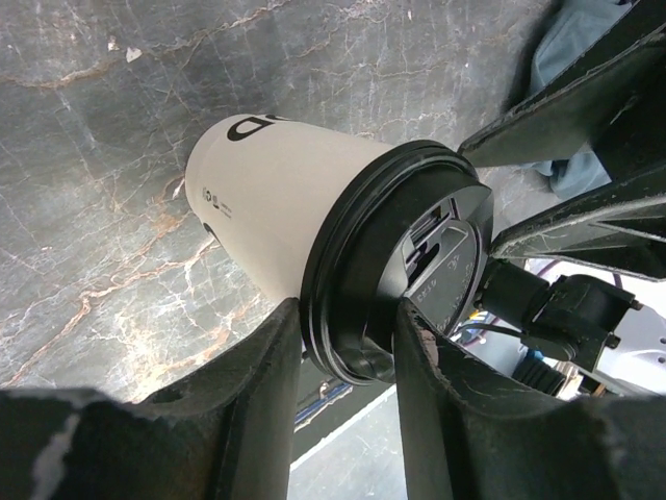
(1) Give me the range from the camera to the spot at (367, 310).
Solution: 131 mm
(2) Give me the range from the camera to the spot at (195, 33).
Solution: 184 mm
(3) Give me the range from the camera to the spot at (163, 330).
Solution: 238 mm
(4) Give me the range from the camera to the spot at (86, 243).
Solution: 191 mm
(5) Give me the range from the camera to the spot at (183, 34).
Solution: 181 mm
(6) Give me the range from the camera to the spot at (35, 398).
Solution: 35 mm
